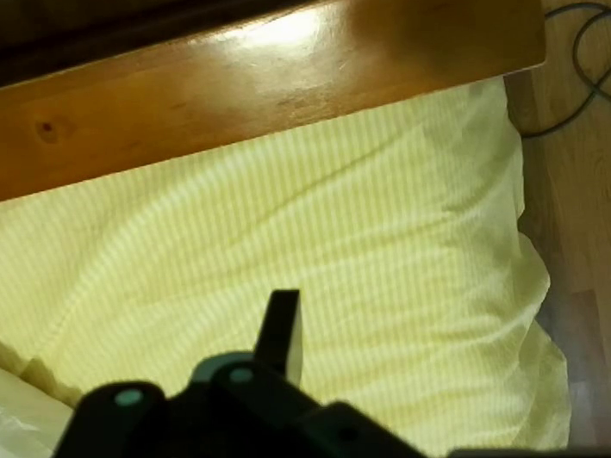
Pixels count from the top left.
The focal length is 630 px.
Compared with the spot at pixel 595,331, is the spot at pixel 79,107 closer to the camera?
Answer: Yes
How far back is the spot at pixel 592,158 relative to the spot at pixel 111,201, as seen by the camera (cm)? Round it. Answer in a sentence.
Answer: Taking the spot at pixel 111,201 as the reference, the spot at pixel 592,158 is farther away by 84 centimetres.
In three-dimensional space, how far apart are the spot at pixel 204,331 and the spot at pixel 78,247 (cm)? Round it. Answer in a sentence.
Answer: The direct distance between the spot at pixel 204,331 and the spot at pixel 78,247 works out to 13 centimetres.
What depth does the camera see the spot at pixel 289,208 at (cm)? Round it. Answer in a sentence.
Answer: The estimated depth of the spot at pixel 289,208 from the camera is 50 centimetres.
